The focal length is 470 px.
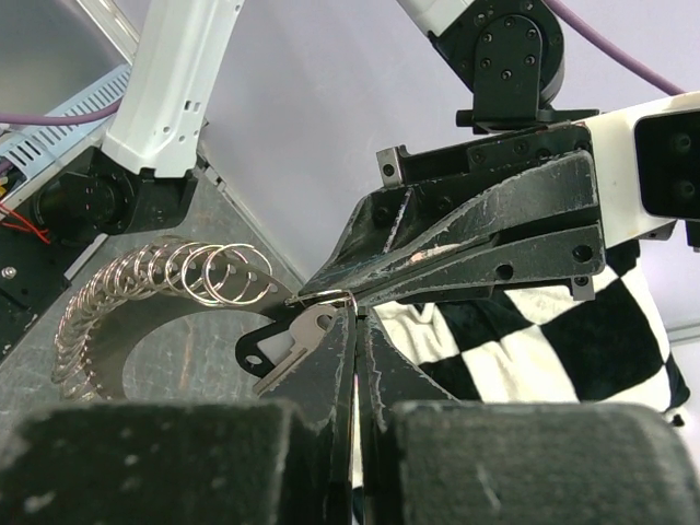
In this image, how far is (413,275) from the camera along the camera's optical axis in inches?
6.98

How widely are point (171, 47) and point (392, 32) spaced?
0.340 m

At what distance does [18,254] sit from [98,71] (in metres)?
0.276

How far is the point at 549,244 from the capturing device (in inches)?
7.38

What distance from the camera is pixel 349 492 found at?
0.196 ft

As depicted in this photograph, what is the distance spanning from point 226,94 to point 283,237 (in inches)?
10.32

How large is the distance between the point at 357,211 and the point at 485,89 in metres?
0.112

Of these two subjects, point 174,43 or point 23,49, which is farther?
point 23,49

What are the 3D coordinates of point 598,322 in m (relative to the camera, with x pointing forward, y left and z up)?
(0.686, -0.368, -0.088)

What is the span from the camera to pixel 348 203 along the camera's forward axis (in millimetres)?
793

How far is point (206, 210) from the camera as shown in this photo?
2.225 ft

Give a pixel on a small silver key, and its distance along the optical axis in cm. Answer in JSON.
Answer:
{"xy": [300, 334], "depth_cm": 16.3}

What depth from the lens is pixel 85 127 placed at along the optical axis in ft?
1.773

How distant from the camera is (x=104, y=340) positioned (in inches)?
7.68

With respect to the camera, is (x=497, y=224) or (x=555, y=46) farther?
(x=555, y=46)

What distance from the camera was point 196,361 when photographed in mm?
577

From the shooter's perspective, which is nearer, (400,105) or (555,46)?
(555,46)

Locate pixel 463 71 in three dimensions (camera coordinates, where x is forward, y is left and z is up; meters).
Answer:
(0.271, -0.065, 0.110)
